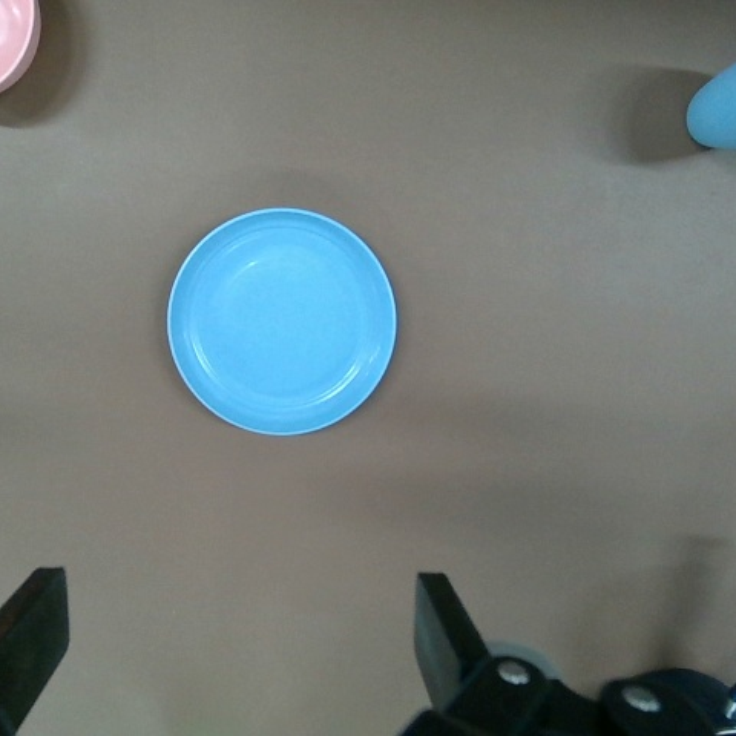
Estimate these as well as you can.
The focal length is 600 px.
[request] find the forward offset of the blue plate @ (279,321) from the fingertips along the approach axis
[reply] Something like 37.8cm.
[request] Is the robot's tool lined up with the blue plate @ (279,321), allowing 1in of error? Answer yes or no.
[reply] No.
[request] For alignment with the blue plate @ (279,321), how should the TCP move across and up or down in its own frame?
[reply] The gripper should go 0.9cm to the right and 6.0cm up.
